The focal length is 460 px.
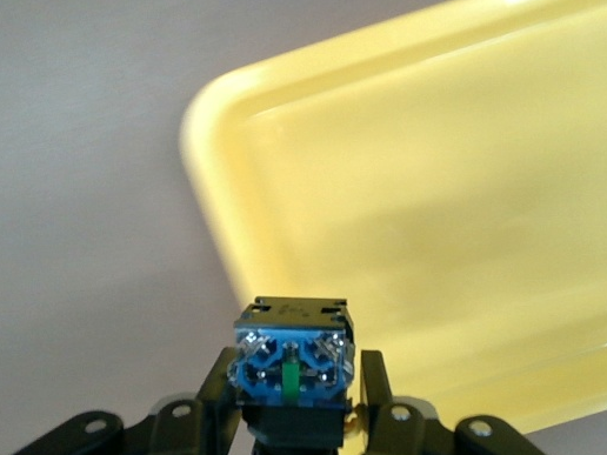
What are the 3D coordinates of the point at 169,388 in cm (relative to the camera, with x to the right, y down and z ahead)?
(-8.8, 10.7, 31.2)

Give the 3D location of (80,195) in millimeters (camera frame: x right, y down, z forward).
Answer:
(-129, -19, 273)

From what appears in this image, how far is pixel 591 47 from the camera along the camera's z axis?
9.52 inches

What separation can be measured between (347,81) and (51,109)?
0.165 meters

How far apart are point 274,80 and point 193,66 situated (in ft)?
0.164

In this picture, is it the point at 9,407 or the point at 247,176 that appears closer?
the point at 247,176

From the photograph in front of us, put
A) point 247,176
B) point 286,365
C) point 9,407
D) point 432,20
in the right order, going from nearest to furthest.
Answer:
point 286,365
point 432,20
point 247,176
point 9,407

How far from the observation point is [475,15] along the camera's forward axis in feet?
0.726

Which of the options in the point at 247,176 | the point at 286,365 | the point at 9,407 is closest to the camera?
the point at 286,365

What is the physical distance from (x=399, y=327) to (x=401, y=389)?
0.049 m

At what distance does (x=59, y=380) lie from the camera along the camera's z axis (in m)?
0.310

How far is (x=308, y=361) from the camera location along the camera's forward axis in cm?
13.0

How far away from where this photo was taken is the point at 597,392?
0.285 m

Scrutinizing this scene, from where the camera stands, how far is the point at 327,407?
0.129m

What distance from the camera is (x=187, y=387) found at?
1.022ft

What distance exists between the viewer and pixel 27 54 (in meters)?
0.249

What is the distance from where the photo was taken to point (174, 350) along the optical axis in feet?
0.995

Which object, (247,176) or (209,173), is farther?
(247,176)

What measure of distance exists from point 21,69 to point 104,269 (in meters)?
0.121

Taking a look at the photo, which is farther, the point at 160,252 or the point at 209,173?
the point at 160,252

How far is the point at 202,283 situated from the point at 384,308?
0.379ft

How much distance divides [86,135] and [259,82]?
0.106 meters

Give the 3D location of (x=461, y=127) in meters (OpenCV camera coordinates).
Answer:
(0.092, -0.058, 0.257)
